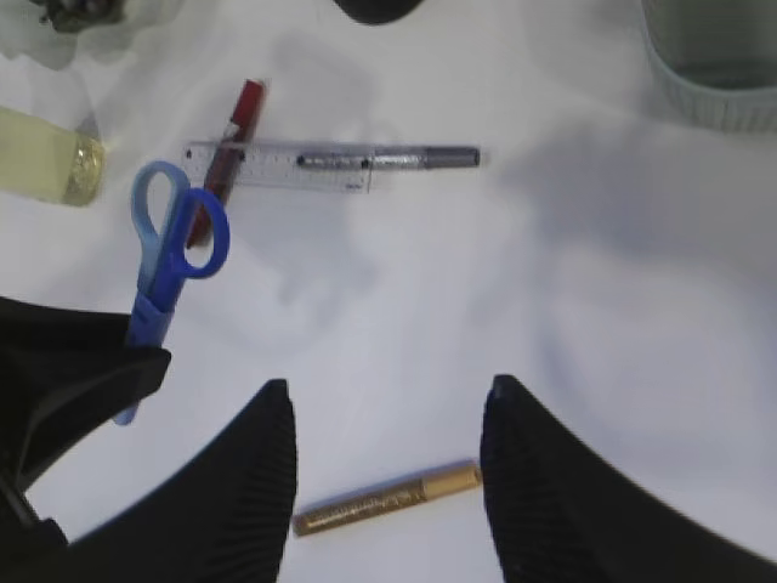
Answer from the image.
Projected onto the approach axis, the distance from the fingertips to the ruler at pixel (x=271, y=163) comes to 0.317 meters.
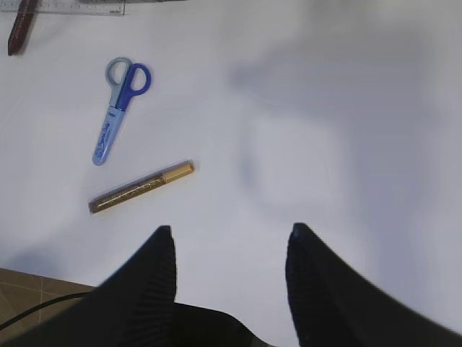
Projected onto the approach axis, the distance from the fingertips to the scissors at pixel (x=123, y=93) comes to 0.293 meters.
